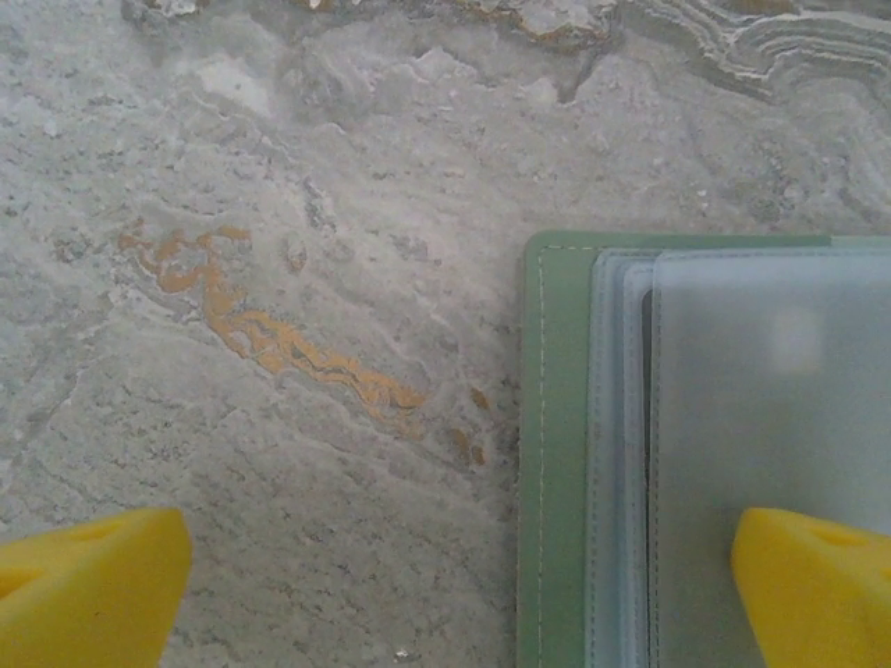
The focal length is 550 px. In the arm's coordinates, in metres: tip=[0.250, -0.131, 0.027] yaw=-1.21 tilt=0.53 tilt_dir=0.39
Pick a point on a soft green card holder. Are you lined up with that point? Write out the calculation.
Soft green card holder: at (554, 611)
Going straight down, the gripper lands at: (461, 520)
Offset right in the image ≈ 0.018 m
Offset up in the image ≈ -0.017 m
Image right, in the arm's axes = (cos(yaw), sin(yaw)) = (cos(-1.21), sin(-1.21)) = (0.353, -0.936)
Image up, in the arm's axes = (-sin(yaw), cos(yaw)) = (0.936, 0.353)
Move = offset right * image right + offset up * image up = 0.018 * (0.353, -0.936) + (-0.017) * (0.936, 0.353) = (-0.010, -0.023) m
Goal = tip + move = (0.250, -0.131) + (-0.010, -0.023) = (0.240, -0.154) m
Distance to move = sqrt((-0.010)^2 + (-0.023)^2) = 0.025 m
Lined up (within 0.02 m)? 0.025 >= 0.02, so no
